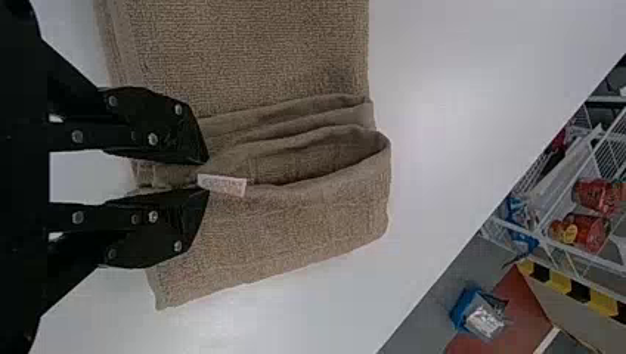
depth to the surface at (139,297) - 23.1 cm
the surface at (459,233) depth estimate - 35.4 cm
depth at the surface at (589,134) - 150.7 cm
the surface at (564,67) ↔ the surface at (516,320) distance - 223.4 cm
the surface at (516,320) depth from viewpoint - 205.5 cm
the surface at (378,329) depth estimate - 33.4 cm
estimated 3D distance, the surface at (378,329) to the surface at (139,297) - 23.1 cm
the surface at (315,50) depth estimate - 23.1 cm
